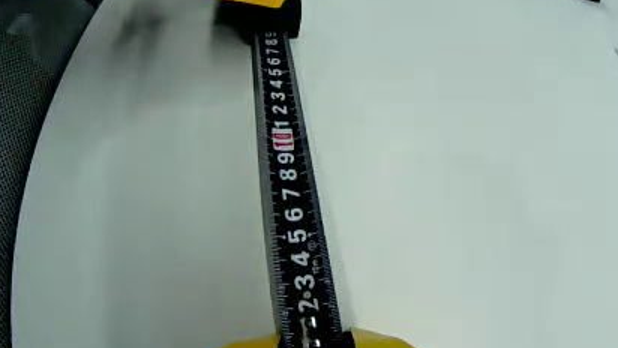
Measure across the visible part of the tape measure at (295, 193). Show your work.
True size ≈ 2.3 cm
Edges: (263, 199), (315, 191)
Size in the image = √((315 - 263)² + (199 - 191)²) = 53 px
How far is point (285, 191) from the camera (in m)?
0.140
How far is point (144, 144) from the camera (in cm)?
17.4
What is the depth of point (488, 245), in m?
0.137
